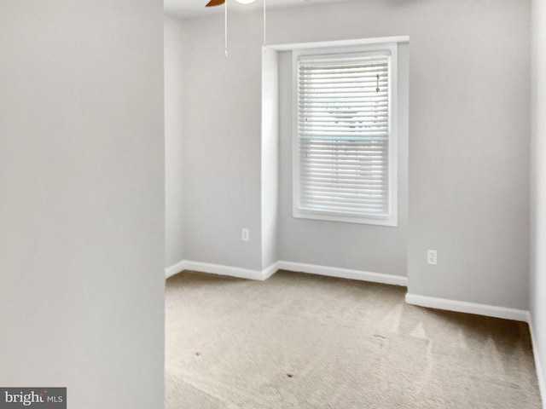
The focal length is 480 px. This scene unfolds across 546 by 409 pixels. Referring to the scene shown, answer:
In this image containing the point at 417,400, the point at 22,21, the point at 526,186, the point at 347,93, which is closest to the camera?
the point at 22,21

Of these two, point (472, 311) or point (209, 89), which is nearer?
point (472, 311)

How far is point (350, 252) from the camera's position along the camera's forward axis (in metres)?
4.62

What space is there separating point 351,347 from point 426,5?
2.63 meters

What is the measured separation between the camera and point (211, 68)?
460 centimetres

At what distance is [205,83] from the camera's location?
4.64 m

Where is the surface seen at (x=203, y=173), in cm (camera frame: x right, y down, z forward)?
(-69, -31, 478)

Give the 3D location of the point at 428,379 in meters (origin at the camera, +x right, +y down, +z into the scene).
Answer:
(0.87, 0.98, 2.69)

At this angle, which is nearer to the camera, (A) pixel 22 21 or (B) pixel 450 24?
(A) pixel 22 21

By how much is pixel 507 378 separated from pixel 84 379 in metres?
2.38

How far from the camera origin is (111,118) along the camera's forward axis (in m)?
1.26

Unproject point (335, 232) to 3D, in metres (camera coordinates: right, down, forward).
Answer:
(0.61, 0.27, 4.68)

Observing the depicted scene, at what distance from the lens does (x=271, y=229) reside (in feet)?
15.6

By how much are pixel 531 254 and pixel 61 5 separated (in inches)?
131

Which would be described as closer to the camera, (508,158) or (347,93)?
(508,158)

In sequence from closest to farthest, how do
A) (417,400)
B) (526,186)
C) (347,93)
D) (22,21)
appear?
(22,21), (417,400), (526,186), (347,93)

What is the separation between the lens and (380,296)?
4.10 meters

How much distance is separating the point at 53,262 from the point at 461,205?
323 cm

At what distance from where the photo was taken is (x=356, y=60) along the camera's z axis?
4.38 meters

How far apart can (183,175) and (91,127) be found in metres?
3.69

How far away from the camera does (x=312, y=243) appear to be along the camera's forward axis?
4.77 meters

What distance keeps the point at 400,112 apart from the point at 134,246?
11.4ft

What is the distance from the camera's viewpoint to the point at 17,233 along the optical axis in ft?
3.37
